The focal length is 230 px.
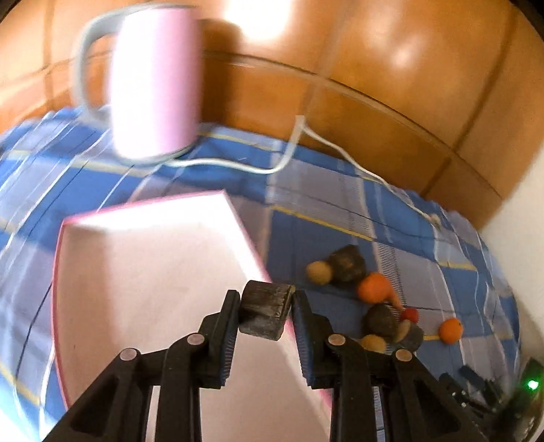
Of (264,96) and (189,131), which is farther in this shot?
(264,96)

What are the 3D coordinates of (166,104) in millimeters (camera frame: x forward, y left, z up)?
(250, 140, 159)

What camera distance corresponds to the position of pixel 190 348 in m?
0.065

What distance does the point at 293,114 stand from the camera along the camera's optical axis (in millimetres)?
428

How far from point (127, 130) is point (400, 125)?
0.517 m

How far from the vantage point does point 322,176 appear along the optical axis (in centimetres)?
39.8

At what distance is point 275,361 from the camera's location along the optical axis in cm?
15.9

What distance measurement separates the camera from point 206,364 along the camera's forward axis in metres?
0.062

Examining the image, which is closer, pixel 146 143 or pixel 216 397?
pixel 216 397

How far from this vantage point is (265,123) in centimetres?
44.6

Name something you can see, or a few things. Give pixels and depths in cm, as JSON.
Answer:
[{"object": "pink-rimmed white tray", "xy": [138, 274], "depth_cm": 17.9}, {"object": "pink kettle", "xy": [155, 80], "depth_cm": 21.7}, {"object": "orange", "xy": [373, 287], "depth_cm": 22.1}]

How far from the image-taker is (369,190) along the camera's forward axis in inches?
16.01

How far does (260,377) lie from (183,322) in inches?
3.09

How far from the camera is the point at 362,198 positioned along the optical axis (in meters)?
0.393

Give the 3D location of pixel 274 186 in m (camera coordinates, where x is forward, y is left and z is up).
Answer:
(0.332, -0.003, 0.051)

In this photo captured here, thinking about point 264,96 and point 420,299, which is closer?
point 420,299

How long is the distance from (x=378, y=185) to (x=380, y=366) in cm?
41.3

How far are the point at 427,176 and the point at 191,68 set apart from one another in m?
0.576
